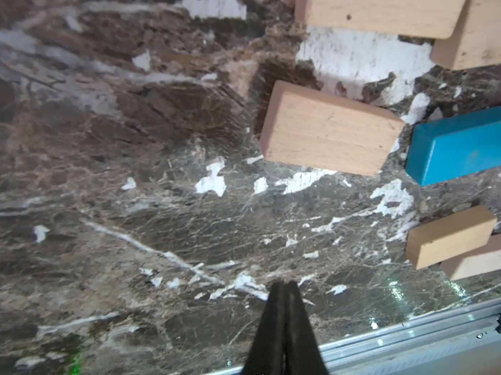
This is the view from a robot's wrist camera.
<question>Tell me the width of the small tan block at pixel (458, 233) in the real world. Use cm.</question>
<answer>It measures about 3.0 cm.</answer>
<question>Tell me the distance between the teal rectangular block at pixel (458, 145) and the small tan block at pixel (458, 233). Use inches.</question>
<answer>Looks like 3.1 in.</answer>
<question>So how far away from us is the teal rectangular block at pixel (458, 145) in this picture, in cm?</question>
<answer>Close to 12.4 cm.</answer>
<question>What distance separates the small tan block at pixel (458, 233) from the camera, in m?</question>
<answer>About 0.169 m.</answer>
